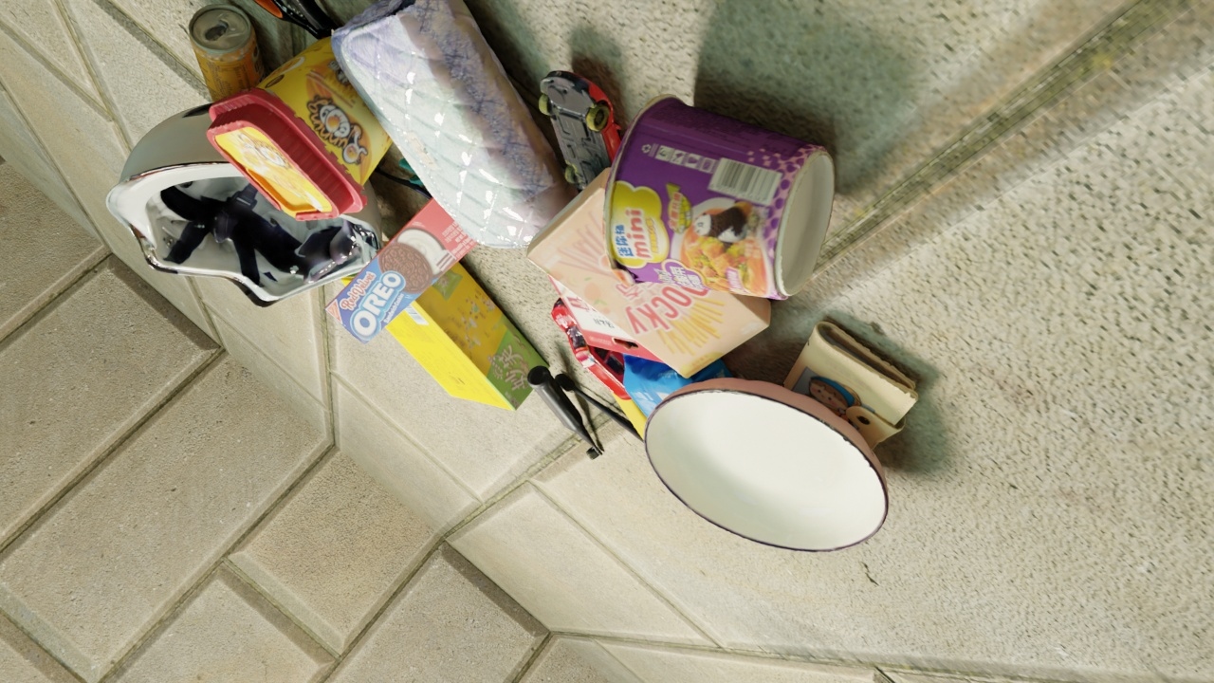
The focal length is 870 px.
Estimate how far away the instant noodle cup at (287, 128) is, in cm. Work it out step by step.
Edge pixels: (273, 72), (358, 212)
True size across the line of sight ≈ 12.8 cm
Apparent size = sqrt((358 - 273)^2 + (212 - 72)^2) = 164 px
Depth = focal length * true size / apparent size = 870 * 12.8 / 164 = 67.9 cm
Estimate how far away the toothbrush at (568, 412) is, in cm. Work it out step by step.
Edge pixels: (532, 368), (598, 456)
True size across the line of sight ≈ 12.8 cm
Apparent size = sqrt((598 - 532)^2 + (456 - 368)^2) = 110 px
Depth = focal length * true size / apparent size = 870 * 12.8 / 110 = 101.2 cm
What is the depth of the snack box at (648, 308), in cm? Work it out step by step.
Edge pixels: (563, 209), (735, 348)
True size across the line of sight ≈ 15.4 cm
Apparent size = sqrt((735 - 563)^2 + (348 - 209)^2) = 221 px
Depth = focal length * true size / apparent size = 870 * 15.4 / 221 = 60.6 cm
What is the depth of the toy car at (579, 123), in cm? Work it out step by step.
Edge pixels: (550, 71), (592, 180)
True size across the line of sight ≈ 7.8 cm
Apparent size = sqrt((592 - 550)^2 + (180 - 71)^2) = 117 px
Depth = focal length * true size / apparent size = 870 * 7.8 / 117 = 58.0 cm
